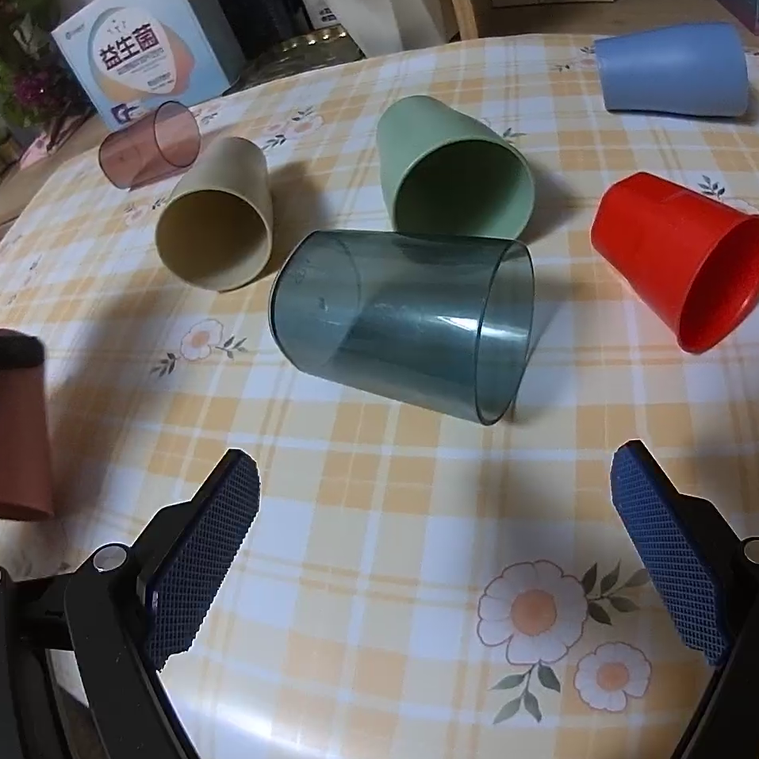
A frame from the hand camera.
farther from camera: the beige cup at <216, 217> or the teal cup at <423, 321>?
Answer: the beige cup
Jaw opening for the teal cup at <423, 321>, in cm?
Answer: roughly 6.2 cm
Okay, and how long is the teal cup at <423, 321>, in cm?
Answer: roughly 10.8 cm
